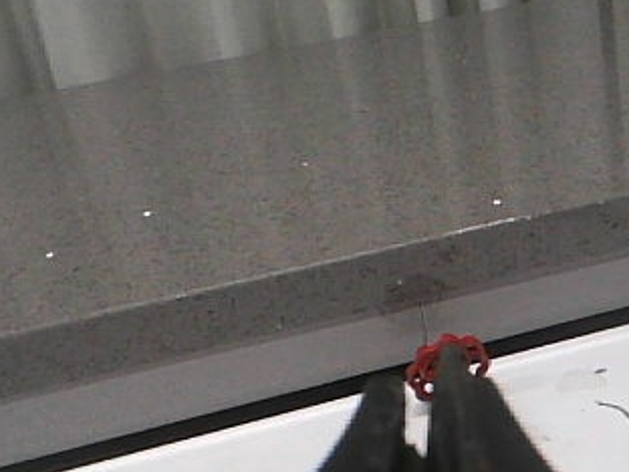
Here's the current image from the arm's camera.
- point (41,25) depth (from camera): 1.159 m.
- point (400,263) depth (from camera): 0.607 m.
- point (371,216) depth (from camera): 0.654 m.
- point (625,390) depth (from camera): 0.579 m.
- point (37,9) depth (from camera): 1.150 m.
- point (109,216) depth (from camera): 0.750 m.
